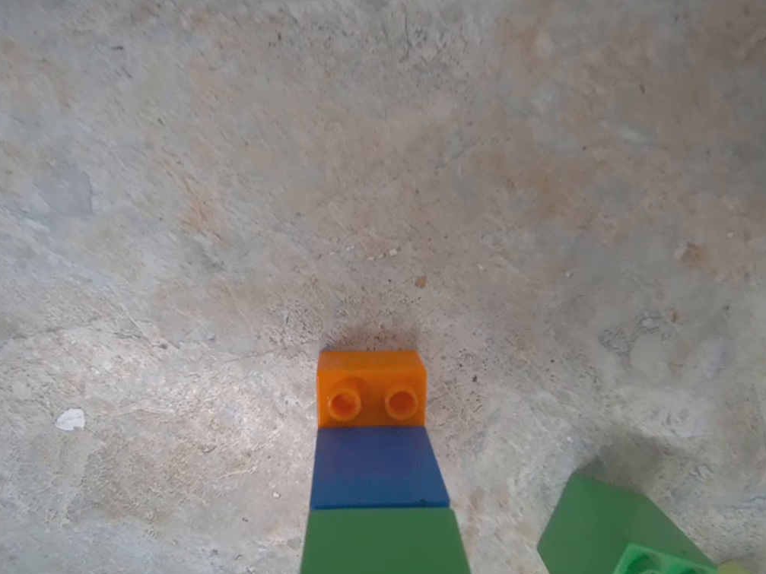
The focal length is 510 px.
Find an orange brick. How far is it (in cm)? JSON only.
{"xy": [371, 383], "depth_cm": 14.3}
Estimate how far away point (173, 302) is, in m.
0.15
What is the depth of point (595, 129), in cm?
15.1
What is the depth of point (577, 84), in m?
0.15
